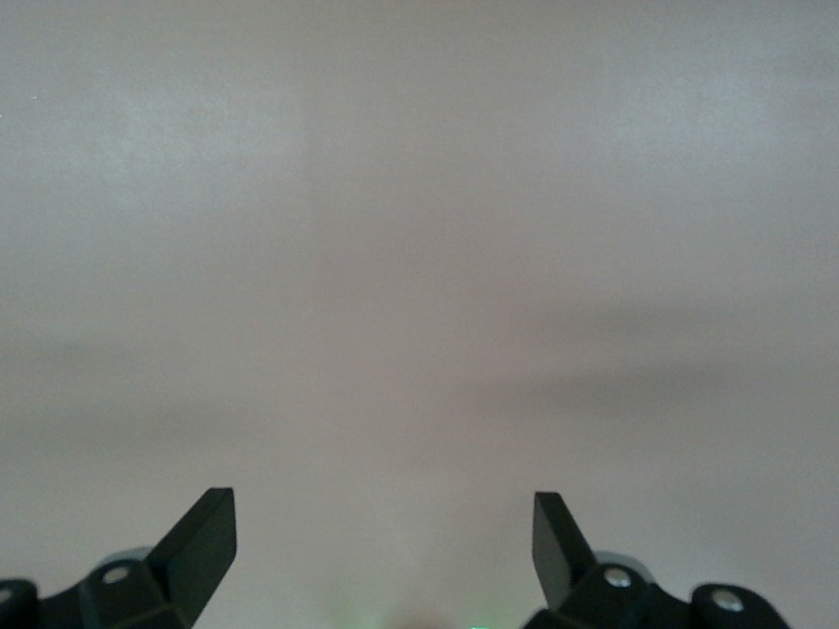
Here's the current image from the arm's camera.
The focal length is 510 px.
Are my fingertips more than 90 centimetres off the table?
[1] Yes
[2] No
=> 2
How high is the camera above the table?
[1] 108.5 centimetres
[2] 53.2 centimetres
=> 2
